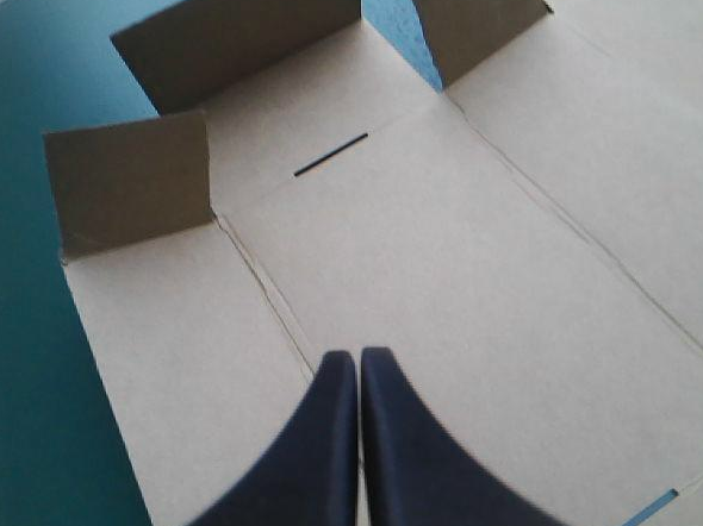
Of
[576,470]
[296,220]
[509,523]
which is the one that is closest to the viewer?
[509,523]

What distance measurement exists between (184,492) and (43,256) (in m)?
0.196

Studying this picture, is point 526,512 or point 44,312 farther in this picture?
point 44,312

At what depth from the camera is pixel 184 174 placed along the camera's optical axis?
1.228ft

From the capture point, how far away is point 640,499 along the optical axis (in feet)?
0.905

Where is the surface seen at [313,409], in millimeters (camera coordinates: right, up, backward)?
(-6, -23, -92)

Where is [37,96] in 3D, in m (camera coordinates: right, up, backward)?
(-0.258, 0.137, -0.483)

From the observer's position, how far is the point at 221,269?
37.2 cm

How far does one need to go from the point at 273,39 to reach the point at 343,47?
5.5cm

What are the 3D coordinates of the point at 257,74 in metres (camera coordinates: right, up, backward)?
(-0.073, 0.148, -0.455)

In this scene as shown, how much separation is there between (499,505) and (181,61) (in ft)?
1.353

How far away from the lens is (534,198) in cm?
35.8

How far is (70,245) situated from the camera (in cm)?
38.9

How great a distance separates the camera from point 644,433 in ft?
0.945

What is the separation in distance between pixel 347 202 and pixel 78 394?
0.198 meters

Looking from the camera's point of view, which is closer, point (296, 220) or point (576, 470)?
point (576, 470)

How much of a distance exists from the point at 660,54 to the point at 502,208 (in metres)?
0.168

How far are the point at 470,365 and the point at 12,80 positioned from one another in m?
0.447

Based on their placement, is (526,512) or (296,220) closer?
(526,512)

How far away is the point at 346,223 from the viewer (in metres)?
0.374

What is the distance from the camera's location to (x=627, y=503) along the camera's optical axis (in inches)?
10.86

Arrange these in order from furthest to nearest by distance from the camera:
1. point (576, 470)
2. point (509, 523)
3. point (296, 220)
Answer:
point (296, 220) > point (576, 470) > point (509, 523)

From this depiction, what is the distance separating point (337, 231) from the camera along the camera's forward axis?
372 mm
